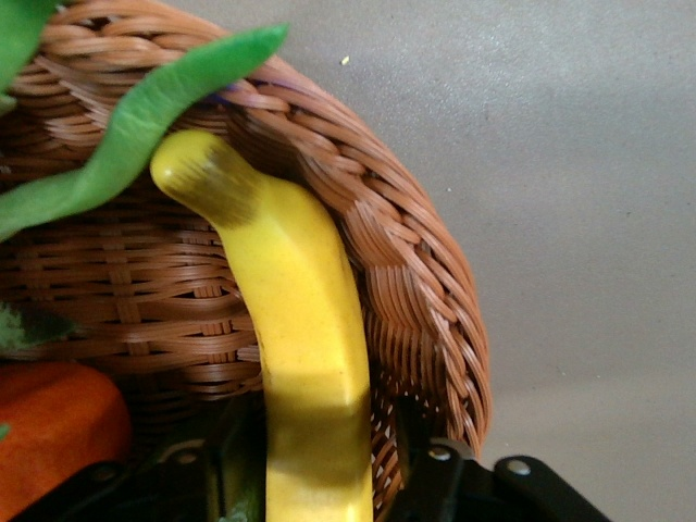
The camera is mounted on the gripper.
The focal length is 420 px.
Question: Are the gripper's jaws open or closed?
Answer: Open

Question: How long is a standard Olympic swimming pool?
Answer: A standard Olympic swimming pool is 50 metres long.

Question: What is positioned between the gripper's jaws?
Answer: A yellow banana is between the jaws.

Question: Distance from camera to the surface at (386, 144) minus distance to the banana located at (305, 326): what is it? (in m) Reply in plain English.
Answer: Estimated 0.046 m.

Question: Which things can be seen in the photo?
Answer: Wicker basket, banana, long green pepper-like item, orange-red item, black gripper

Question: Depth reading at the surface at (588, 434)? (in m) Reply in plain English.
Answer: It's roughly 0.233 m from the lens.

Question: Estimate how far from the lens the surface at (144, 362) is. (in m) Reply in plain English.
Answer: Maybe 0.172 m.

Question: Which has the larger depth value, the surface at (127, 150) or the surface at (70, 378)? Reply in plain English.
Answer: It's the surface at (70, 378).

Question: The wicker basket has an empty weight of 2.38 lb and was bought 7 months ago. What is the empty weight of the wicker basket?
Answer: 2.38 lb

